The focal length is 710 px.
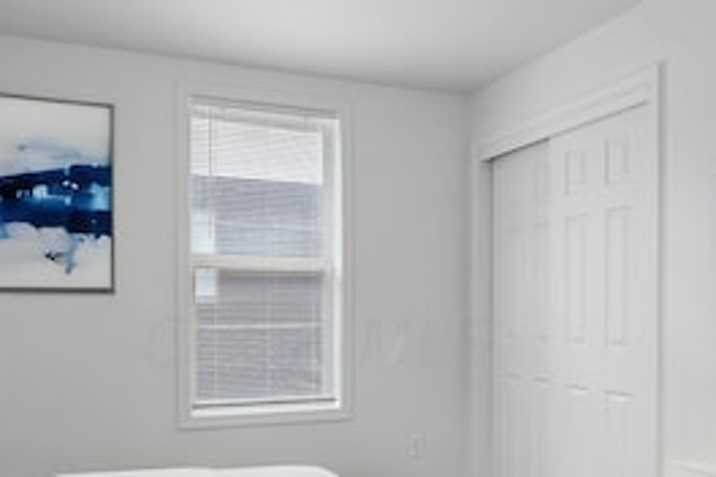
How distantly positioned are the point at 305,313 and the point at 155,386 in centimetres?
98

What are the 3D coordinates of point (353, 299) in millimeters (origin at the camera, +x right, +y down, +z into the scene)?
(-35, 380, 4155)

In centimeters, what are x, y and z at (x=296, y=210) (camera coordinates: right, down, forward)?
(-37, -14, 422)

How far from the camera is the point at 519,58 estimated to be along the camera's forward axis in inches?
158

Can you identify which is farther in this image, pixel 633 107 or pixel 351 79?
pixel 351 79

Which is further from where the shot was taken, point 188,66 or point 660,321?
point 188,66

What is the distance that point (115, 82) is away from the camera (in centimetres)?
376

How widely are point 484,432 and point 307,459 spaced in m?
1.10

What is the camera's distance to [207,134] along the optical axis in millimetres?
4005

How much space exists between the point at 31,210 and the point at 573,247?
8.89ft

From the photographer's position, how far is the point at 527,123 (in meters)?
4.01

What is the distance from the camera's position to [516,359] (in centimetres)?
407

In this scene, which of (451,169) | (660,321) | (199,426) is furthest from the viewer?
(451,169)

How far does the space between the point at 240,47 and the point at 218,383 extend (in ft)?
5.85

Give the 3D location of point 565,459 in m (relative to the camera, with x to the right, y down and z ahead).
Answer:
(1.06, 1.15, 3.60)

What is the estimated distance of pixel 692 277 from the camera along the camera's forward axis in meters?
2.95

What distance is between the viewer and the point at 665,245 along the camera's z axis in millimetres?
3104

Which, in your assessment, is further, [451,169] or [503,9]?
[451,169]

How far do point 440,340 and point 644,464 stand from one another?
1.52 meters

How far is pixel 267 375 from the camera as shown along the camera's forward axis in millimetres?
4029

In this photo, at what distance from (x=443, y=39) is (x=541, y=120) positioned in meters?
0.67

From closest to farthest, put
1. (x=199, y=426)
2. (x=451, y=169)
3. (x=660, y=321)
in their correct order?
(x=660, y=321), (x=199, y=426), (x=451, y=169)

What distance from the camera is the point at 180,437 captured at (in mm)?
3669
